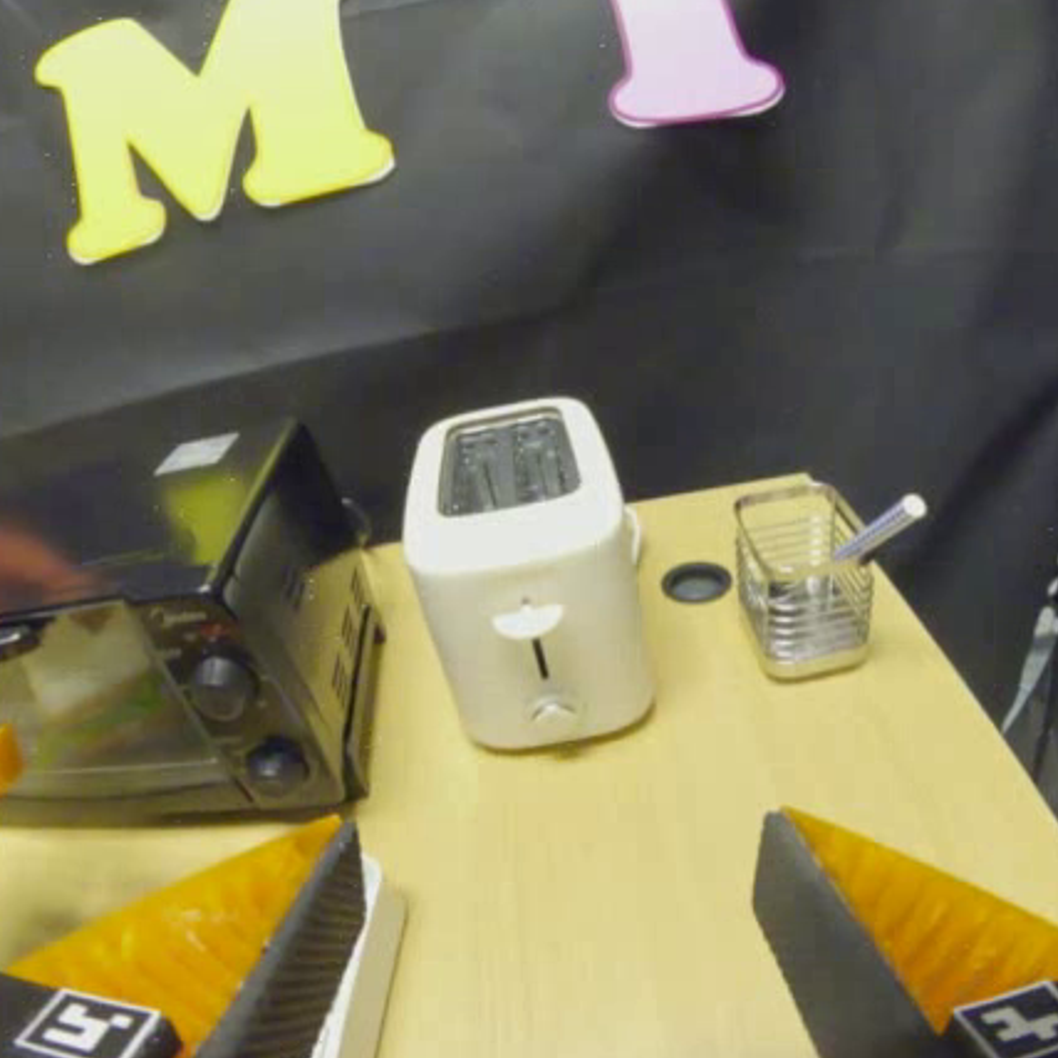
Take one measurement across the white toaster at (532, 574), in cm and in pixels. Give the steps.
Real span: about 11.9 cm
Opposite edges: (418, 599), (636, 552)
Span in the image = sqrt((636 - 418)^2 + (599 - 552)^2) = 223 px
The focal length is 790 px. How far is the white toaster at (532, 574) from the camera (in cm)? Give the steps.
Distance = focal length * real span / span in the image = 790 * 11.9 / 223 = 42.2 cm
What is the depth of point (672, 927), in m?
0.334
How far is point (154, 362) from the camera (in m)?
0.716
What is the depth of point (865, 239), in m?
0.647
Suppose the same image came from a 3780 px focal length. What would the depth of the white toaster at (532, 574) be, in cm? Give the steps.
Distance = focal length * real span / span in the image = 3780 * 11.9 / 223 = 201.7 cm
